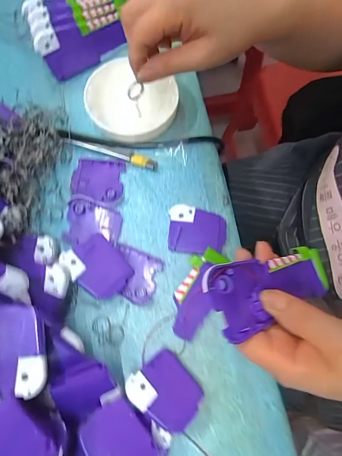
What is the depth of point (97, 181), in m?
0.34
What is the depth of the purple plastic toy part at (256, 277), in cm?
23.0
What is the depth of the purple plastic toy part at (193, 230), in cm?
32.5
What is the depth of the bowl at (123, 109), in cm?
35.4
